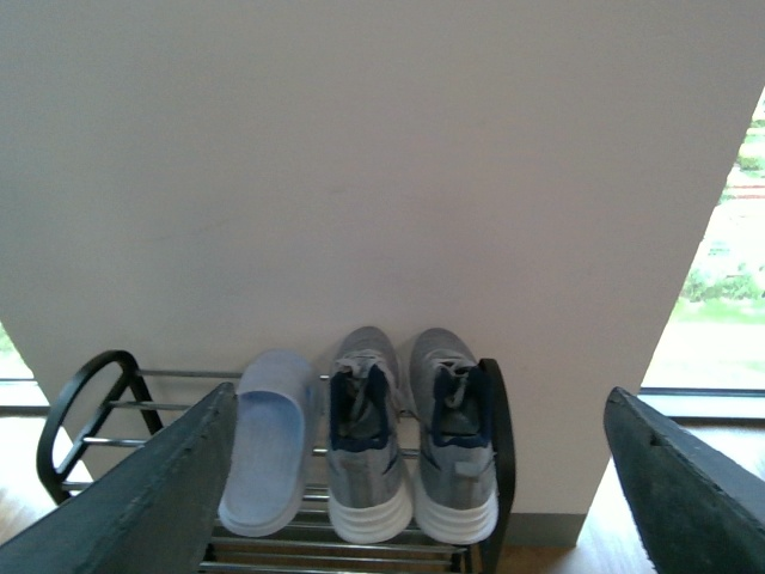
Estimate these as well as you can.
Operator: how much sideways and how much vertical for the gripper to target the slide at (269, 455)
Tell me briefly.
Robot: You'd go 127 mm left and 324 mm down.
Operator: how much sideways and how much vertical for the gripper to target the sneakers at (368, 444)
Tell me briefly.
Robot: You'd go 22 mm left and 273 mm down.
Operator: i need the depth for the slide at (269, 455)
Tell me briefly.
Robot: 494 mm from the camera.
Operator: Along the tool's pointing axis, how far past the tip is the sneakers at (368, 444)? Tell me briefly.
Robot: That'd be 236 mm.
